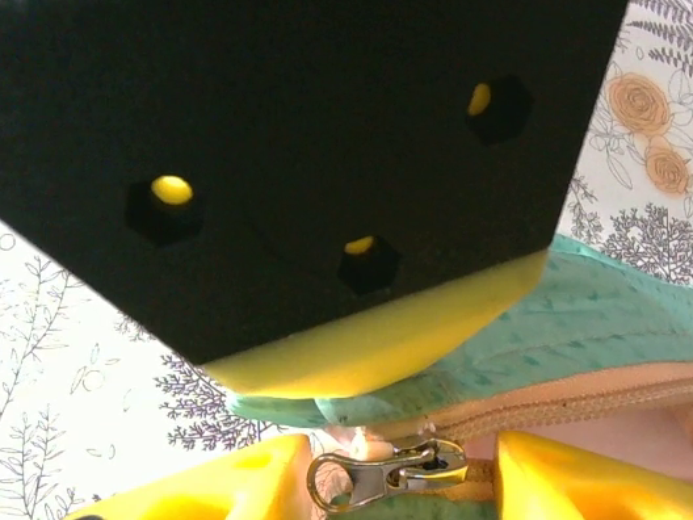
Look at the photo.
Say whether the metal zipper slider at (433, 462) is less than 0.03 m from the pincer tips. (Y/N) Y.
